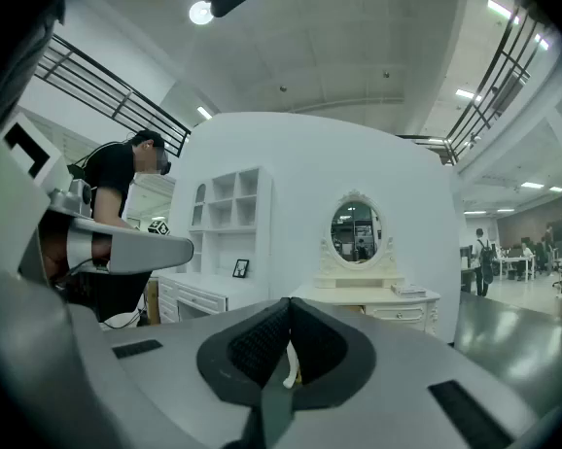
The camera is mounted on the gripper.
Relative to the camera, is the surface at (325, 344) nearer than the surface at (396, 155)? Yes.
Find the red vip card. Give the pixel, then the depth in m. This photo doesn't show any red vip card.
